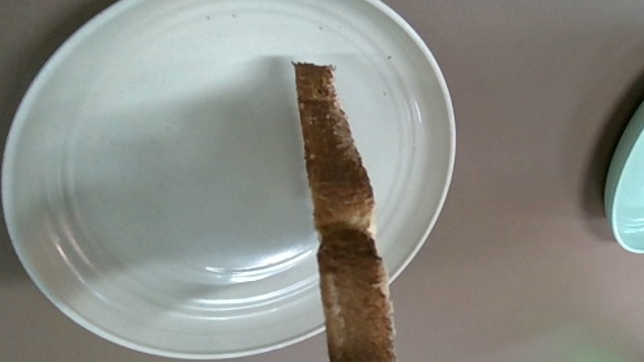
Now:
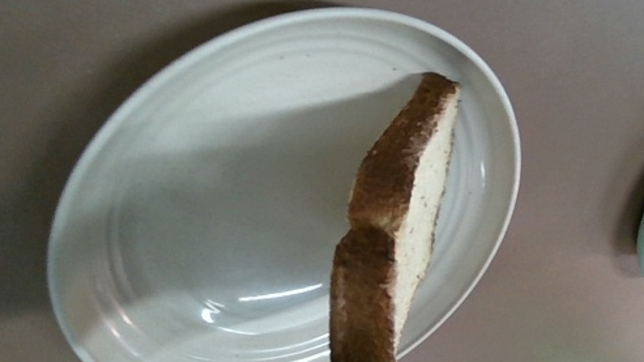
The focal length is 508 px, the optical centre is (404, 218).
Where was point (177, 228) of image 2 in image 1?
[127, 178]
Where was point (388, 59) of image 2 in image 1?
[313, 18]
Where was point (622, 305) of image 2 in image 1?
[603, 270]
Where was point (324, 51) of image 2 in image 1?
[248, 11]
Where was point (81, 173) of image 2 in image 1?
[24, 118]
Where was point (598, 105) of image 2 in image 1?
[542, 63]
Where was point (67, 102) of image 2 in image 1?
[15, 62]
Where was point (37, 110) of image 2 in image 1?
out of view
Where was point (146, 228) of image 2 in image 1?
[99, 177]
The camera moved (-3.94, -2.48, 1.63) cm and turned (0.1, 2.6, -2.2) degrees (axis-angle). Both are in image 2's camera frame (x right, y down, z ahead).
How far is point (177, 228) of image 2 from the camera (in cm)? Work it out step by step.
Same point in image 1: (127, 178)
Lens distortion: small
Corrected for the turn = (127, 178) rotated by (-0.1, -2.6, 2.2) degrees = (98, 167)
Parallax in x = 98 - 177 = -79 px
Pixels from centre = 98 - 404 = -306 px
Depth = (focal length * move right - pixels from centre * move ahead) / parallax = (508 * (-3.94) - (-306) * 1.63) / (-79) = (-2001.52 - (-498.78)) / (-79) = -1502.74 / (-79) = 19.0 cm
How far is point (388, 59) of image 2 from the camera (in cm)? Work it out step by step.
Same point in image 1: (313, 18)
Lens distortion: small
Corrected for the turn = (313, 18) rotated by (-0.1, -2.6, 2.2) degrees = (297, 13)
Parallax in x = 297 - 388 = -91 px
Pixels from centre = 297 - 404 = -107 px
Depth = (focal length * move right - pixels from centre * move ahead) / parallax = (508 * (-3.94) - (-107) * 1.63) / (-91) = (-2001.52 - (-174.41)) / (-91) = -1827.11 / (-91) = 20.1 cm
